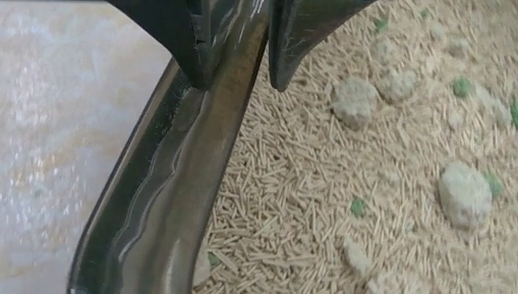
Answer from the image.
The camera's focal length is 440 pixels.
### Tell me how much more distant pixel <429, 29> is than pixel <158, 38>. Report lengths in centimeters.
Just about 15 centimeters.

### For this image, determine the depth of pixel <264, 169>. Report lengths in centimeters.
That's 21 centimeters.

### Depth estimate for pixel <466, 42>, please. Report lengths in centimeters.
Somewhere near 25 centimeters.

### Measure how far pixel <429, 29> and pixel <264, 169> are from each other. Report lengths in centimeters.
They're about 13 centimeters apart.

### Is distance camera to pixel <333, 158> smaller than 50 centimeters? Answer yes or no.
yes

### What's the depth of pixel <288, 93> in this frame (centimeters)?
Somewhere near 22 centimeters.

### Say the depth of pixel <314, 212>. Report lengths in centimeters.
Close to 21 centimeters.

